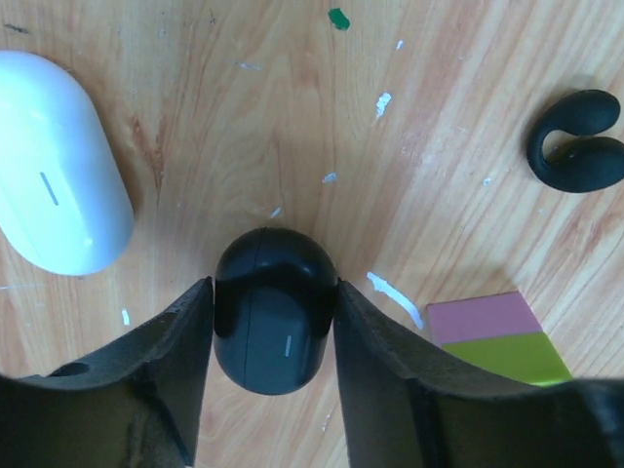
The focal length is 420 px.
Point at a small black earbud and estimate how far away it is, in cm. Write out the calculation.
Position in the image: (587, 166)
Endpoints: (566, 97), (587, 191)
Apparent size = sqrt((587 - 566)**2 + (191 - 97)**2) = 96 px
True size ~ 2.6 cm
Distance from the camera = focal length * true size / apparent size = 420 * 2.6 / 96 = 11.4 cm
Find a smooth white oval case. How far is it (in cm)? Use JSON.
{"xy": [24, 129], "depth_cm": 10.6}
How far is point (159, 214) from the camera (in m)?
0.142
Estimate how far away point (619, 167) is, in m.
0.109
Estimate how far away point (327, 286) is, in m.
0.132
